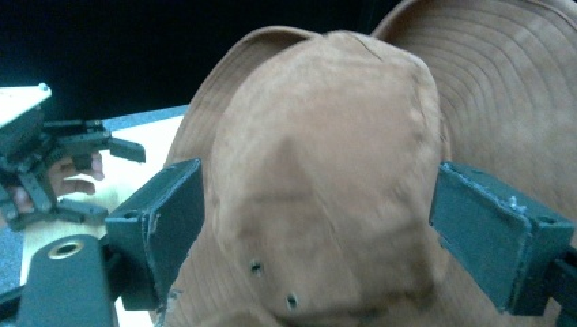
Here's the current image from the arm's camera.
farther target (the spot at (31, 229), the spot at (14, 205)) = The spot at (31, 229)
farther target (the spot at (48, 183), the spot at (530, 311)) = The spot at (48, 183)
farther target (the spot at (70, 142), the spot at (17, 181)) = The spot at (70, 142)
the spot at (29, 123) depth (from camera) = 27.3cm
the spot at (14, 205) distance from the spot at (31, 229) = 13.4cm
